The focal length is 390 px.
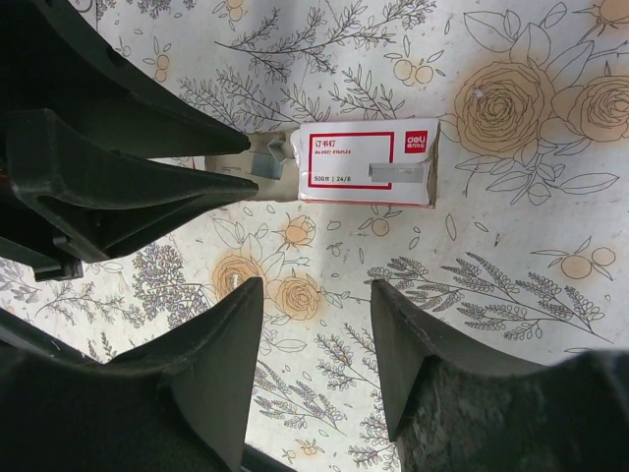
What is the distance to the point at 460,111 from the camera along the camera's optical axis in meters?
0.176

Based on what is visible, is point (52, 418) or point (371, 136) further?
point (371, 136)

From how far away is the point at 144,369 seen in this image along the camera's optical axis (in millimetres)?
63

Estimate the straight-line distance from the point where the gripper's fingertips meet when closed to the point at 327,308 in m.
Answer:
0.072

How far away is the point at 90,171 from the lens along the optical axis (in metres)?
0.110

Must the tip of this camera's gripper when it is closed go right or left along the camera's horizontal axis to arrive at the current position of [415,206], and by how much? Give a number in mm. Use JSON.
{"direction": "right", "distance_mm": 48}

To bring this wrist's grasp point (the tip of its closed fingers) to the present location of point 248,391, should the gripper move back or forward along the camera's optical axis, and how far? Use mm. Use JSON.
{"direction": "back", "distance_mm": 32}

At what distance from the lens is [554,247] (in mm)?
170

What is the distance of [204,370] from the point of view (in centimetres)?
7.5

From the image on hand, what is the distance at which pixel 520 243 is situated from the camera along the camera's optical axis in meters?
0.175

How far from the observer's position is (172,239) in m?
0.255

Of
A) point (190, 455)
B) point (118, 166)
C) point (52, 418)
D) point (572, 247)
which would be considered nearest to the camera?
point (52, 418)

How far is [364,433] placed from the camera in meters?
0.221

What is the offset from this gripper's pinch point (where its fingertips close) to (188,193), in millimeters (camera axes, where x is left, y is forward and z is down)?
(52, 6, -38)

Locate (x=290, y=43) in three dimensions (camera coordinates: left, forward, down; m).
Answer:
(0.015, 0.203, -0.104)

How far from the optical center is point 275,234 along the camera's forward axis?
0.224 m

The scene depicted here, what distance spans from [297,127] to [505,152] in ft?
0.339

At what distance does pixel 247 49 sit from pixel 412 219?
0.430 feet

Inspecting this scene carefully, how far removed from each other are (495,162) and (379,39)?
0.081 meters

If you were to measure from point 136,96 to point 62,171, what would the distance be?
0.194 ft

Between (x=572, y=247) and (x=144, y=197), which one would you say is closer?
(x=144, y=197)

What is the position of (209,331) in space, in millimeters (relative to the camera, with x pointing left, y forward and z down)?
(25, 90, 22)

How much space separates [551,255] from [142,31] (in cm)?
26.4

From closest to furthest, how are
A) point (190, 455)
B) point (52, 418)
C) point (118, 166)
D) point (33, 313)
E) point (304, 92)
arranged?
1. point (52, 418)
2. point (190, 455)
3. point (118, 166)
4. point (304, 92)
5. point (33, 313)

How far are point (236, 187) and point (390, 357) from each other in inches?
4.45

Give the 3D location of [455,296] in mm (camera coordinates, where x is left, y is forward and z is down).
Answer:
(-68, 190, 28)

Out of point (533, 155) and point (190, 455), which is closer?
point (190, 455)
